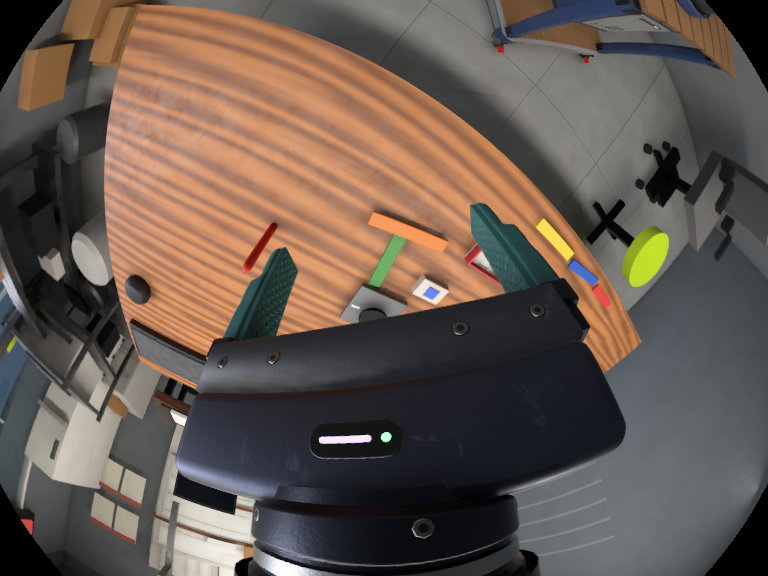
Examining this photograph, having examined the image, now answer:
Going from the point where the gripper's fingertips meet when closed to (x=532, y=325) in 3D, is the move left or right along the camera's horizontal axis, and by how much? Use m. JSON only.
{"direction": "right", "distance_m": 0.039}

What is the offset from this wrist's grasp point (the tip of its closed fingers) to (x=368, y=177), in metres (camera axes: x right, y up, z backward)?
(-0.023, 0.163, -0.274)

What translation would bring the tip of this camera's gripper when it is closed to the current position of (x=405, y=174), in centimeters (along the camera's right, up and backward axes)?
(4.1, 16.8, -27.2)

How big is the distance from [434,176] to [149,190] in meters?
0.62

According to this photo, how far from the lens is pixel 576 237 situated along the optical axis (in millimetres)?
502

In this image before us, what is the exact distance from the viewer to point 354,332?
67 mm

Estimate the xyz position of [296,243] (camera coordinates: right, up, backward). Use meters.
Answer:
(-0.179, 0.091, -0.504)

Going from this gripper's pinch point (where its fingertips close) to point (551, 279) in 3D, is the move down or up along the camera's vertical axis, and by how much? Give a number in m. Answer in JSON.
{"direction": "down", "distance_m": 0.026}

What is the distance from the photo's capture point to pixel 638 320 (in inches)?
67.59

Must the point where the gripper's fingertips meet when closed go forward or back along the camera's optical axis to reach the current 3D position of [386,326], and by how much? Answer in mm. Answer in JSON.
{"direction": "back", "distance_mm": 84}

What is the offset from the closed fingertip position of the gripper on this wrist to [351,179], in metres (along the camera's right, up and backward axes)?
(-0.053, 0.161, -0.275)

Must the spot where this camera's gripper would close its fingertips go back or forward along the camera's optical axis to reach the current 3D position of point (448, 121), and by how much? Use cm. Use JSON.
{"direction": "forward", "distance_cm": 21.0}

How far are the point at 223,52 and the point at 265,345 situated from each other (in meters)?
0.50

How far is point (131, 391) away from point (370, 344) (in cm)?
309.3

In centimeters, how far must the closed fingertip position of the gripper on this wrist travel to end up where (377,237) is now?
36.1

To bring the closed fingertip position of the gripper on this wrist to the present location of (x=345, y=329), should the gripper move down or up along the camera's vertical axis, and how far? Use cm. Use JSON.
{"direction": "down", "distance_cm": 4.0}

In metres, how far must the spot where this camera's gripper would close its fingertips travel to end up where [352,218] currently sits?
0.34

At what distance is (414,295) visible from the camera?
0.60 metres

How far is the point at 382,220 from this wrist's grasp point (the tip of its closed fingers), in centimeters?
32.4

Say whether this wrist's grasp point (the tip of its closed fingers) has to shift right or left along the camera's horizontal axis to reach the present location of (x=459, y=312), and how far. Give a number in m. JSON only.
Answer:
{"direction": "right", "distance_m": 0.023}
